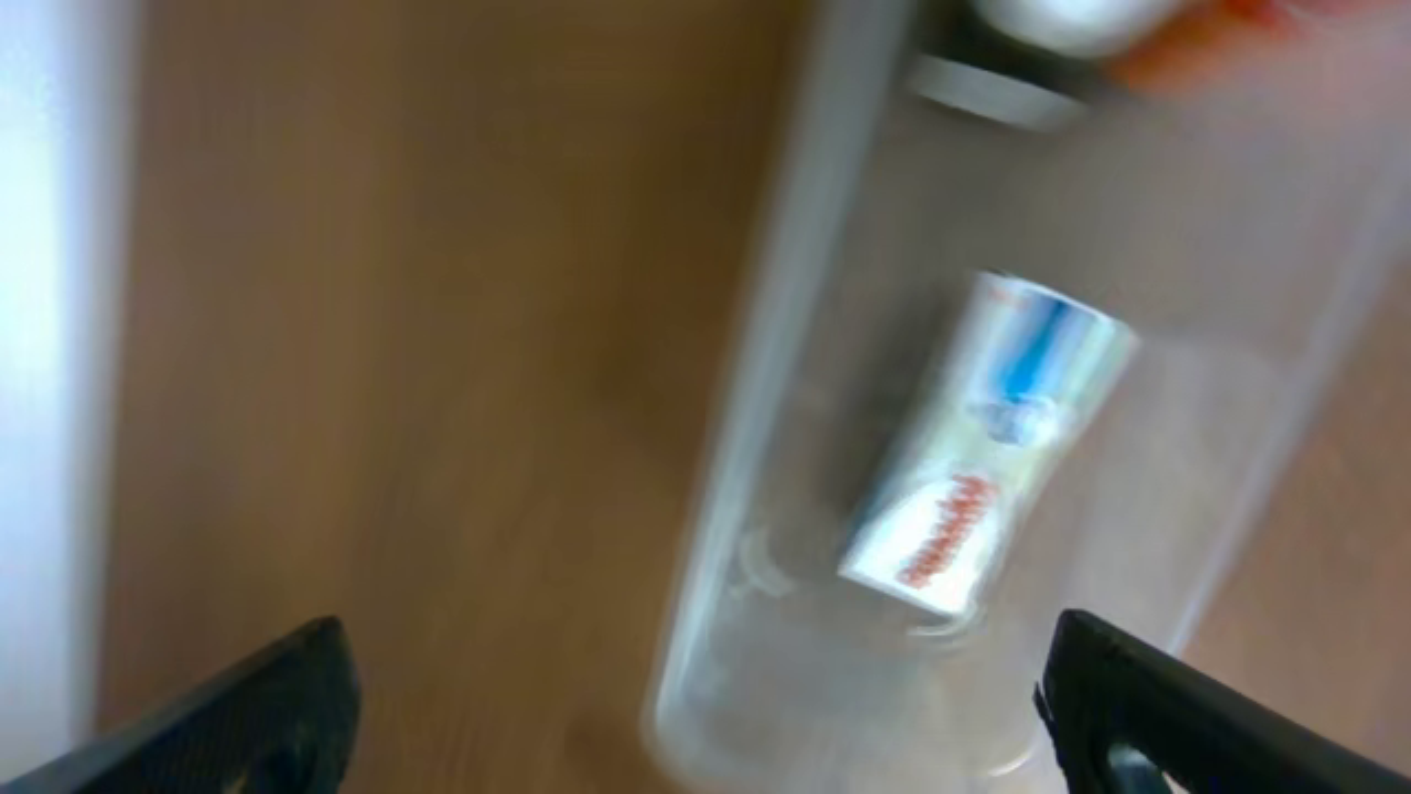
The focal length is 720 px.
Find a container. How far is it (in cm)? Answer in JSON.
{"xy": [1202, 210], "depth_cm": 25.2}
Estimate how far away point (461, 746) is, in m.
0.36
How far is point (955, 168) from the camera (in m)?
0.26
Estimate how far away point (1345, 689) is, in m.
0.28
